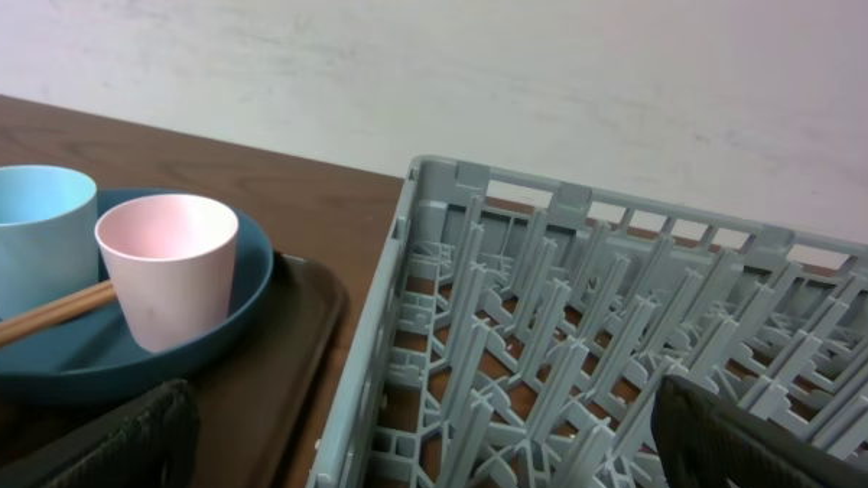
- Project the fingertip-to-pink cup at [166, 233] vector onto the approach axis: how long is it?
- 20.6 cm
- How far away does the light-blue cup at [25, 204] sit from the point where this was shot?
- 29.5 cm
- Please report the left/right offset of the dark-blue plate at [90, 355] from the gripper.
- 20.0 cm to the left
- Identify whether the light-blue cup at [25, 204] is left or right of the gripper in the image.
- left
- How far away along the pointing direction is the dark-blue plate from the gripper fingertips?
- 15.7 cm
